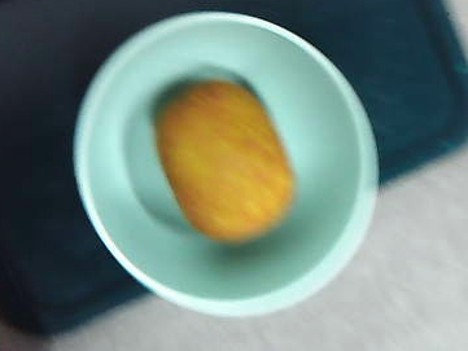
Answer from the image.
**Question:** Would taping a card over the left half of the image leave the green bowl at (320,257) mostly uncovered?
**Answer:** yes

**Question:** After a horizontal flip (left swapped with right), which half of the image would the part of the green bowl at (320,257) be in, right or left?
**Answer:** left

